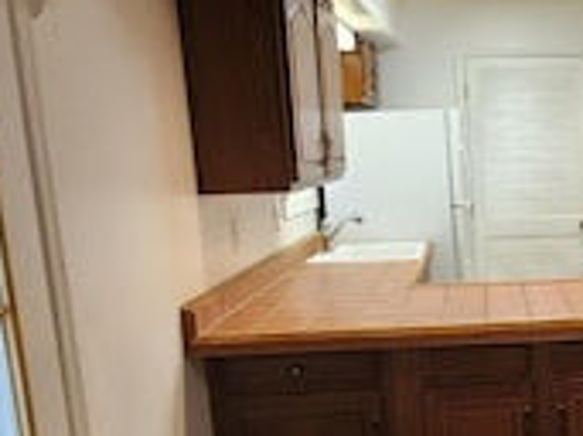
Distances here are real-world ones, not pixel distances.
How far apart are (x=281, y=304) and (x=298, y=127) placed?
607mm

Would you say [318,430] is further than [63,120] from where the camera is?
Yes

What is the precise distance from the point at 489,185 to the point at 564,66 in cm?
94

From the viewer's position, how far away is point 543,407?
8.96ft

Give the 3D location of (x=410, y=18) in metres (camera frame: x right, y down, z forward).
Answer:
(0.79, -1.29, 6.05)

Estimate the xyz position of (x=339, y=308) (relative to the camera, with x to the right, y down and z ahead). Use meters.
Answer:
(0.16, 0.29, 3.03)

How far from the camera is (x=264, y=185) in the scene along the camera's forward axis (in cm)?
288

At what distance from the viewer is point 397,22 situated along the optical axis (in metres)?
6.00

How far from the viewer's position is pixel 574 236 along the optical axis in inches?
231

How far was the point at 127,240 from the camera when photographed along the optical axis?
239cm

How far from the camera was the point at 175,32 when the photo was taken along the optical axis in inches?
113

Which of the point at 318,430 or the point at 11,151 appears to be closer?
the point at 11,151

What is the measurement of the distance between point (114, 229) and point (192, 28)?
81 centimetres

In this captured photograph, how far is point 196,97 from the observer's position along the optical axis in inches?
113

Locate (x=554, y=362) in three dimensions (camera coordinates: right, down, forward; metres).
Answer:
(0.80, 0.45, 2.70)

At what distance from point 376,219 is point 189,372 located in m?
2.65

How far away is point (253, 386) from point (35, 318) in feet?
3.40

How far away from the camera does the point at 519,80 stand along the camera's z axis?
592cm

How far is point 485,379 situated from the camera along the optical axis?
2749 millimetres

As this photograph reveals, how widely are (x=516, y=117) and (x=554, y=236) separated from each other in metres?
0.83
